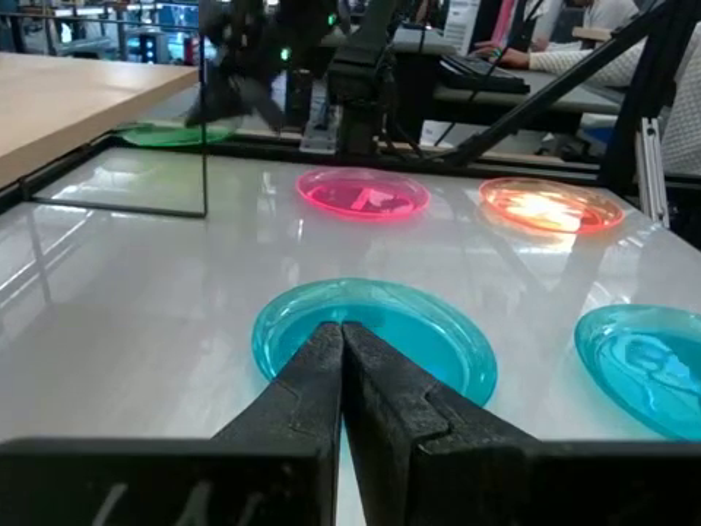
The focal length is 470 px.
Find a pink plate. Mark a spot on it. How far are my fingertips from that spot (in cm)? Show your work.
Where the fingertips would meet: at (339, 350), depth ≈ 11.0 cm
Pink plate: at (364, 193), depth ≈ 56.0 cm
Forward = object depth - fingertip depth = 56.0 - 11.0 = 45.0 cm
Right of the fingertips ≈ 7.1 cm
Down from the fingertips ≈ -10.7 cm
Straight-line distance = sqrt(forward^2 + right^2 + down^2) = sqrt(45.0^2 + 7.1^2 + (-10.7)^2) = 46.8 cm
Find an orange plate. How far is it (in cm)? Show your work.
Location: (551, 205)
Edges: (480, 199), (623, 214)
Apparent size = sqrt((623 - 480)^2 + (214 - 199)^2) = 144 px
Real size ≈ 16.4 cm
Distance = focal length * real size / apparent size = 470 * 16.4 / 144 = 53.5 cm
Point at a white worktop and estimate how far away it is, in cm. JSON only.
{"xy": [117, 278], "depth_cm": 37.9}
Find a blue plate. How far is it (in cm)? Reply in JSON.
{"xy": [424, 329], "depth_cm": 33.1}
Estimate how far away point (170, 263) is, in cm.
40.5
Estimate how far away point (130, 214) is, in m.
0.487
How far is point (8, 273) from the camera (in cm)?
37.6
